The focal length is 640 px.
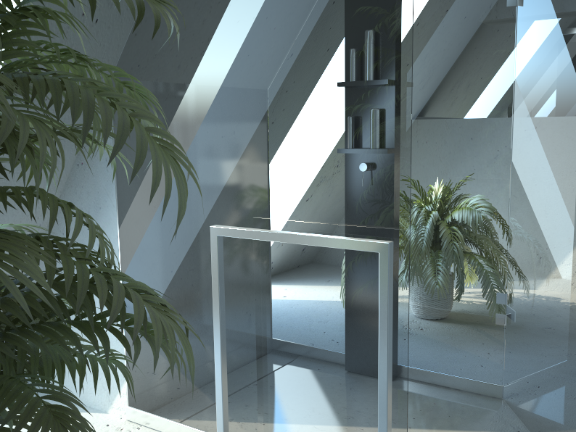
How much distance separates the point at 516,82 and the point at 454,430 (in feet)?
4.57

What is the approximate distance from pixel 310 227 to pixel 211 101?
22.0 inches

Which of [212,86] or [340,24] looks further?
[212,86]

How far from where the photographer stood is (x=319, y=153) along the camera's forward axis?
6.42 ft

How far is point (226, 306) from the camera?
224 centimetres

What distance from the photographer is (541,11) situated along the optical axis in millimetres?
2302

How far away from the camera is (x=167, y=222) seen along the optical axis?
2.35 meters

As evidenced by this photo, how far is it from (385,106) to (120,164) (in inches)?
44.1

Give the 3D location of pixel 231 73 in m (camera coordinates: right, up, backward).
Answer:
(-0.18, 0.46, -2.11)

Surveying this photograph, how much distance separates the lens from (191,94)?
222 centimetres

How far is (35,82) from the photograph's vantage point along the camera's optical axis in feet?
2.91

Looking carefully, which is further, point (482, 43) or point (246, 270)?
point (482, 43)

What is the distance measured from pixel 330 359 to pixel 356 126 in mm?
734

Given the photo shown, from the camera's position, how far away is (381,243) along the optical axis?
68.0 inches

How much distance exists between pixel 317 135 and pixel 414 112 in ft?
3.33

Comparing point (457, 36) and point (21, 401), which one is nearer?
point (21, 401)

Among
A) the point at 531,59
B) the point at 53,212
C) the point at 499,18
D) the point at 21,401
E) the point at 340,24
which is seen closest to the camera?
the point at 21,401

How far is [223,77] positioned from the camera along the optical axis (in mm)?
2129

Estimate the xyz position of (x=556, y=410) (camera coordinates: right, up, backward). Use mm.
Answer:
(930, -674, -2205)

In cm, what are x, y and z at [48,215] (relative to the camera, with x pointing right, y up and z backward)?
(-101, 0, -272)

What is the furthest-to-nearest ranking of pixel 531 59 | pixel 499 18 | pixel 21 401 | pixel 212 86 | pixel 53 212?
pixel 499 18
pixel 531 59
pixel 212 86
pixel 53 212
pixel 21 401

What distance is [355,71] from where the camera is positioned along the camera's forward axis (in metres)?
1.85

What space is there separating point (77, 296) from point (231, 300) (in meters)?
1.34
